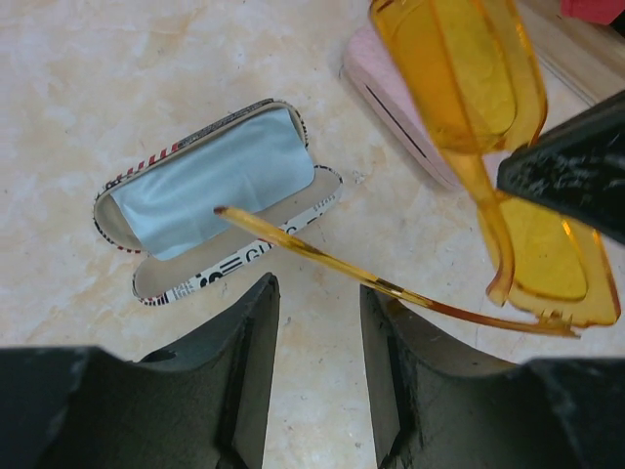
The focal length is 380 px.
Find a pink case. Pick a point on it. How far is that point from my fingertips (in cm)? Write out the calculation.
Where the fingertips would meet: pixel (319, 284), depth ≈ 14.9 cm
Pink case: pixel (369, 67), depth ≈ 29.7 cm
Forward = object depth - fingertip depth = 29.7 - 14.9 = 14.8 cm
Right of the fingertips ≈ 4.0 cm
Down from the fingertips ≈ -15.0 cm
Distance = √(forward² + right² + down²) = √(14.8² + 4.0² + (-15.0)²) = 21.4 cm
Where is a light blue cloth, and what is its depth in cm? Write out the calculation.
Location: (255, 165)
Edges: (132, 230), (301, 142)
Span in the image = √((301 - 132)² + (230 - 142)²) = 191 px
Physical span ≈ 13.4 cm
Distance from the camera = focal length × physical span / span in the image = 380 × 13.4 / 191 = 26.7 cm
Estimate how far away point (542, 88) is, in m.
0.113
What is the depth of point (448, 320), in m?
0.297
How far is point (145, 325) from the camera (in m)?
0.275
